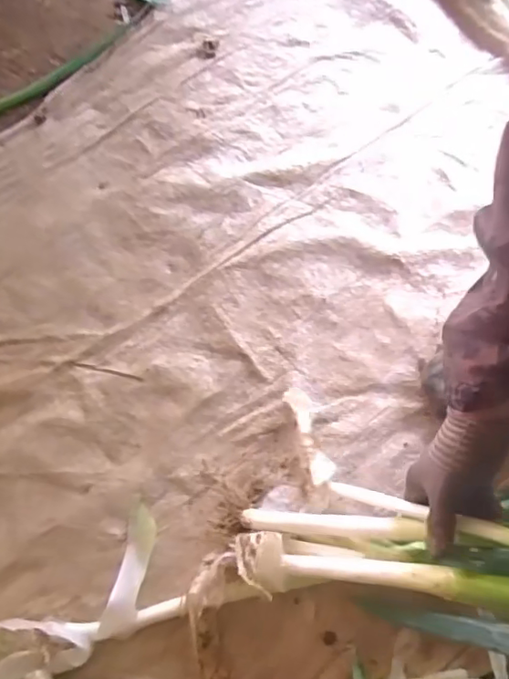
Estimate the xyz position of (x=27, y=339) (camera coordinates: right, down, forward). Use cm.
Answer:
(-28.3, 0.1, 74.9)

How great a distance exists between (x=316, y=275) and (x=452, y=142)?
27.1 centimetres

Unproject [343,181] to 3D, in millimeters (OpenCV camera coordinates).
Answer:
(126, -216, 736)

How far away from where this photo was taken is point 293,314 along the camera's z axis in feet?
2.27

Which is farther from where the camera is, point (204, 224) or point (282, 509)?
point (204, 224)

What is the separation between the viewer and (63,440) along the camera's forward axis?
2.279 ft

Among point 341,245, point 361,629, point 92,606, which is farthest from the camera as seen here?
point 341,245

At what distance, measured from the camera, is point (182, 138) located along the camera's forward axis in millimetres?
801

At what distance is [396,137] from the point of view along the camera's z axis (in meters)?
0.74

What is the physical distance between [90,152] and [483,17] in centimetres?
61.2

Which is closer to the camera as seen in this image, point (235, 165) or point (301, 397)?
point (301, 397)

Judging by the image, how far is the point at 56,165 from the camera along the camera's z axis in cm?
83.1

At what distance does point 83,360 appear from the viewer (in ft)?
2.38

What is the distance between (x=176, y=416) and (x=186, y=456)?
0.05 metres

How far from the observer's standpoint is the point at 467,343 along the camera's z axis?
1.341 ft

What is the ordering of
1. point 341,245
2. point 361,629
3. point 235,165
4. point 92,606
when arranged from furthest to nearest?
point 235,165
point 341,245
point 92,606
point 361,629

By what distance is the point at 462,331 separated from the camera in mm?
405

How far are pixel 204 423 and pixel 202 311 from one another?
0.14 m

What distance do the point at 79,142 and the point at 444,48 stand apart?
546mm

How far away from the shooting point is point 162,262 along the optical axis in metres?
0.75

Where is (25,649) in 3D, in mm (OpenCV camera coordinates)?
(-231, 321, 592)

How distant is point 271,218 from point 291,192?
0.05 meters

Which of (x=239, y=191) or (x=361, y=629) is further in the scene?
(x=239, y=191)
